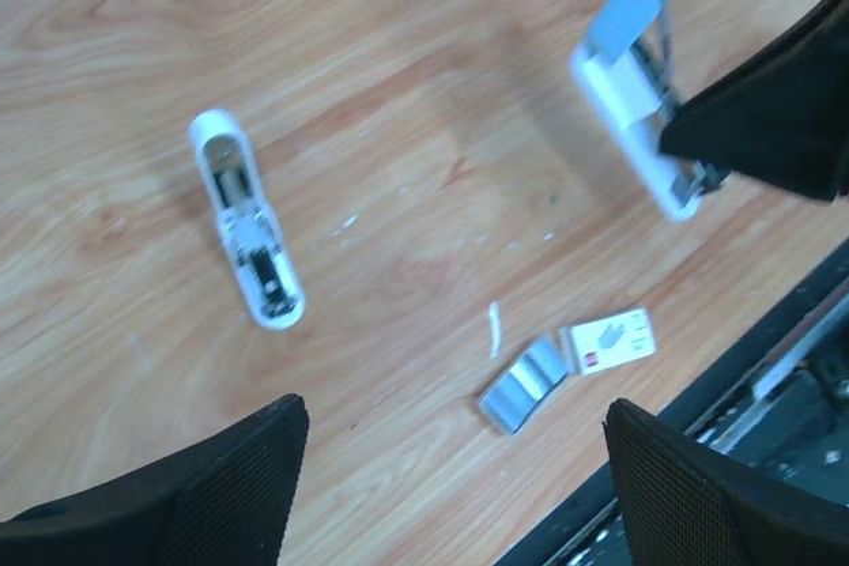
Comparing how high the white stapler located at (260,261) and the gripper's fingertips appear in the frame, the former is higher.
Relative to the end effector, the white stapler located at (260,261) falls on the left.
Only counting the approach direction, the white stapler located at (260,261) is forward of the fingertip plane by 14 centimeters.
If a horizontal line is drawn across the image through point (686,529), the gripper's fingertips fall above it.
